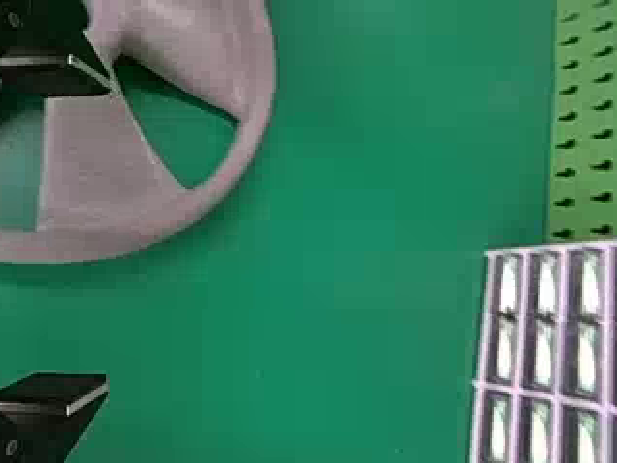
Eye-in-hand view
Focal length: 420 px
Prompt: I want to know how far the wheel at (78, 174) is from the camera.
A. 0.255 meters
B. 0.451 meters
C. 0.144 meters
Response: A

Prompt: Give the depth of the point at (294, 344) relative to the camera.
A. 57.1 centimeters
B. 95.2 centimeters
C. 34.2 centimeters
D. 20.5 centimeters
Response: C

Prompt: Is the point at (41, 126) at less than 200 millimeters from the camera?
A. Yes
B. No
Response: B

